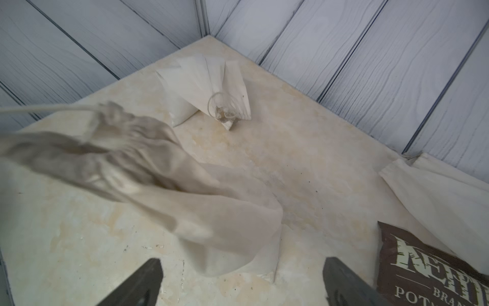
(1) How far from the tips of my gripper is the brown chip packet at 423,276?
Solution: About 12.8 in.
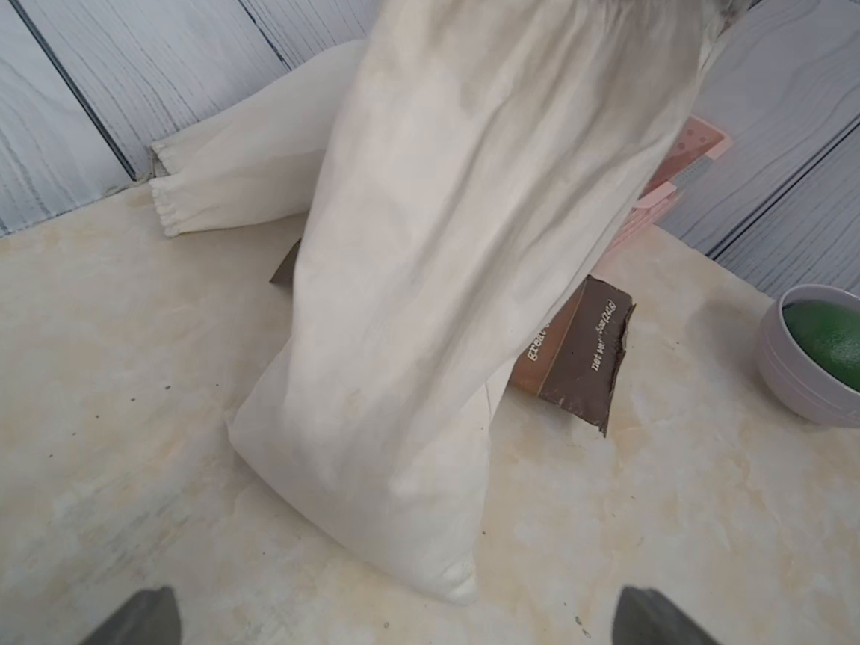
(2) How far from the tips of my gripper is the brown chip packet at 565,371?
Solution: About 11.4 in.
